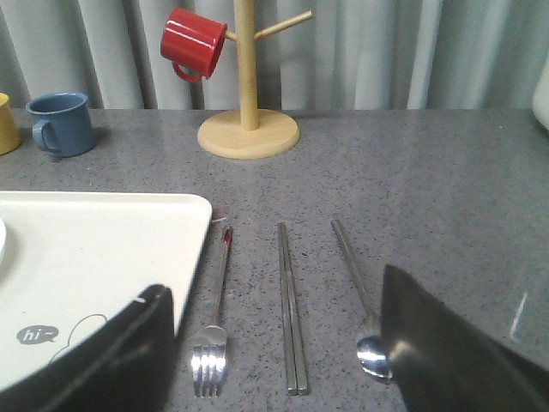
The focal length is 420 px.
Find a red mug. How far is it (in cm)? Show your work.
Pixel: (193, 39)
Edges: (162, 36), (218, 57)
Span in the image = sqrt((218 - 162)^2 + (57 - 36)^2) = 60 px
True span: about 7.2 cm
Depth = focal length * true span / span in the image = 420 * 7.2 / 60 = 50.4 cm
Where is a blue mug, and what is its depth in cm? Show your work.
Pixel: (62, 130)
Edges: (55, 93), (66, 156)
Span in the image = sqrt((66 - 55)^2 + (156 - 93)^2) = 64 px
True span: about 9.2 cm
Depth = focal length * true span / span in the image = 420 * 9.2 / 64 = 60.4 cm
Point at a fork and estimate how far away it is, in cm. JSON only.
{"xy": [208, 360], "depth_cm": 30.7}
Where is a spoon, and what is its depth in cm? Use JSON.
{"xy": [371, 354], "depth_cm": 31.4}
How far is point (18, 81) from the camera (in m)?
0.721
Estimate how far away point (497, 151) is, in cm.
56.5
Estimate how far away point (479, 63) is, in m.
0.662
